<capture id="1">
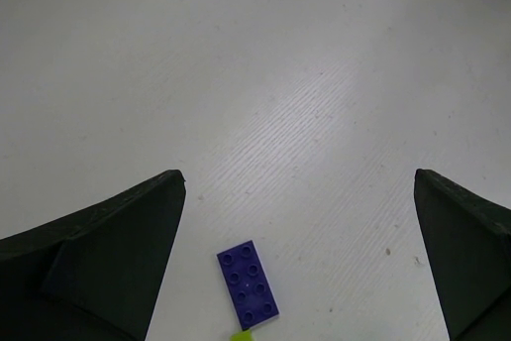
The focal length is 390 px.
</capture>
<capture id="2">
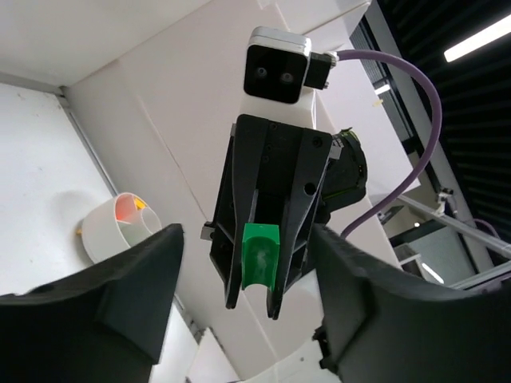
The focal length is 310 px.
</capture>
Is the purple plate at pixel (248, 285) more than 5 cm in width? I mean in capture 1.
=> no
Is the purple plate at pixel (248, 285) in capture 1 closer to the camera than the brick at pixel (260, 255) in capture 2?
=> no
